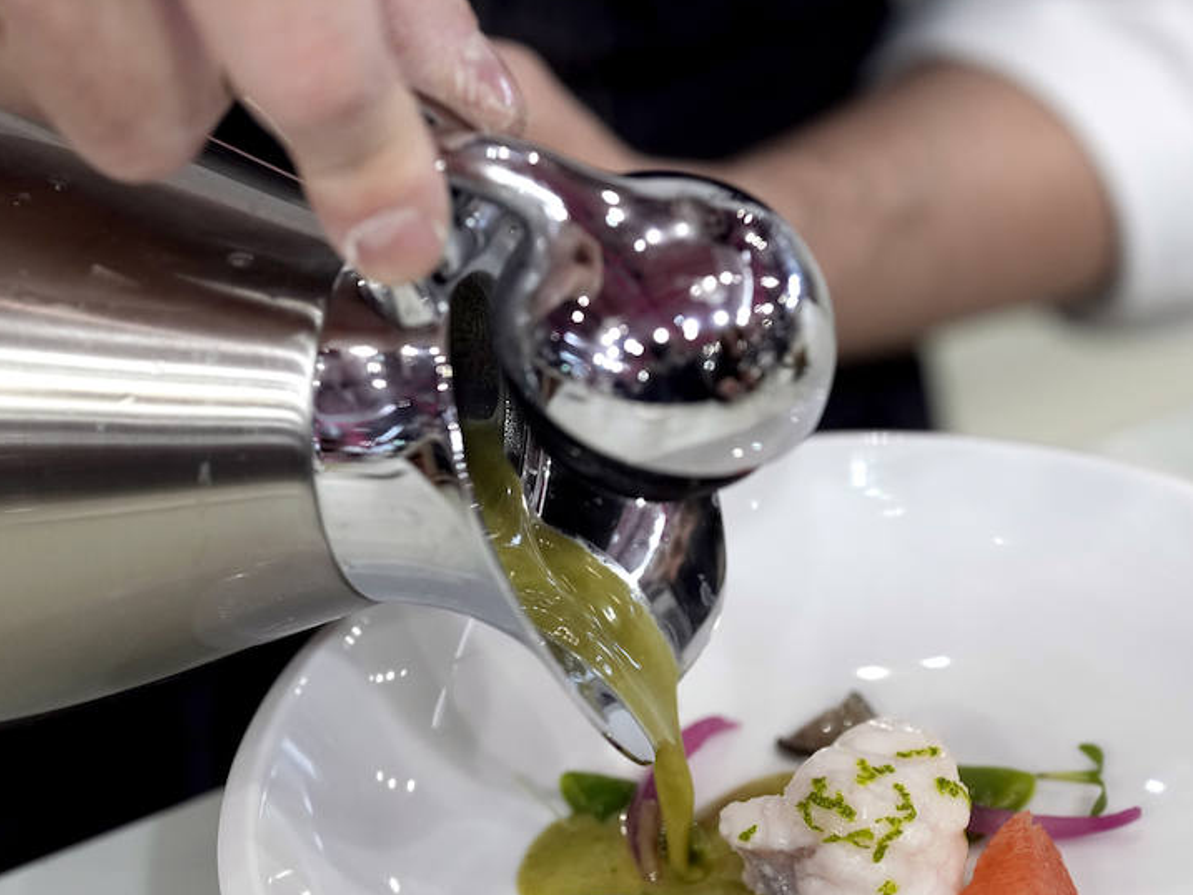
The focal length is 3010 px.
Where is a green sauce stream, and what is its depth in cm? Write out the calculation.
Pixel: (591, 627)
Endpoints: (471, 436), (686, 869)
Size in the image = sqrt((686 - 471)^2 + (869 - 436)^2) = 483 px
Physical size: about 9.5 cm
Depth = focal length * physical size / size in the image = 3010 * 9.5 / 483 = 59.2 cm
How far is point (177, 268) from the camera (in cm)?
55.2
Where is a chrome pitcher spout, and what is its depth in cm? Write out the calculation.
Pixel: (568, 388)
Endpoints: (348, 579), (774, 213)
Size in the image = sqrt((774 - 348)^2 + (579 - 213)^2) = 562 px
Physical size: about 10.0 cm
Depth = focal length * physical size / size in the image = 3010 * 10.0 / 562 = 53.6 cm
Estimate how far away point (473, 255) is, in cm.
53.0
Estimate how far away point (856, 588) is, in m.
0.687
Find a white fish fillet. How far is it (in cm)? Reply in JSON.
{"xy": [861, 844], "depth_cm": 59.2}
